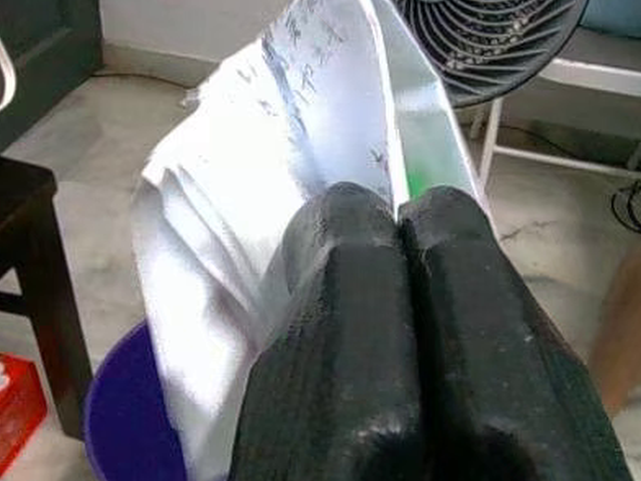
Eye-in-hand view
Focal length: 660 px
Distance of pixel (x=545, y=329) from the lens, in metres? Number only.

0.067

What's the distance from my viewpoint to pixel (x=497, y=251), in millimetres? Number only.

78

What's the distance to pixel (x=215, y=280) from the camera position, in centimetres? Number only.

12.5

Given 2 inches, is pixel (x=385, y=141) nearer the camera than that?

No.

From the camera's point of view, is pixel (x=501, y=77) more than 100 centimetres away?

No.

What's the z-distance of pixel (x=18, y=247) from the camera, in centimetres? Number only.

66.7

